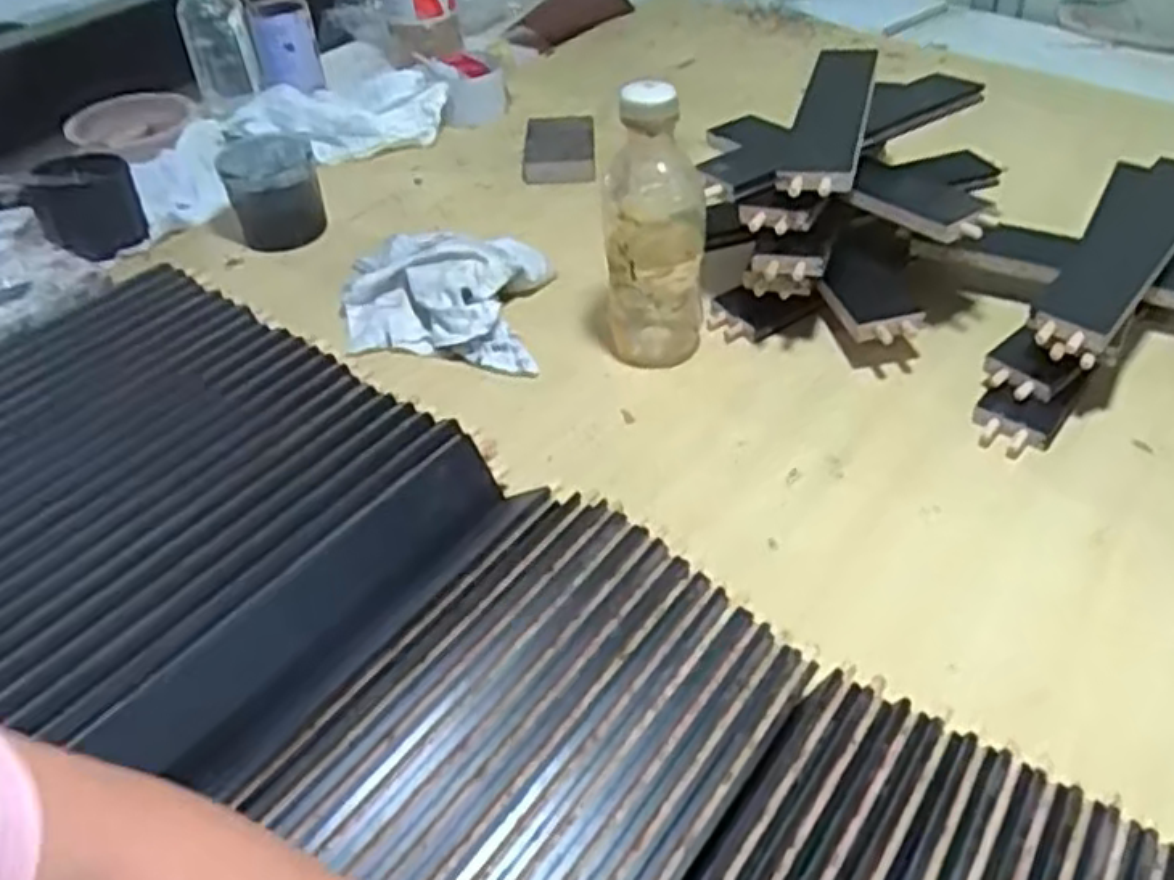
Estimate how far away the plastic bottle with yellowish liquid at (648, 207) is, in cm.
75.7
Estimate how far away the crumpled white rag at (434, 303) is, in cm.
84.0
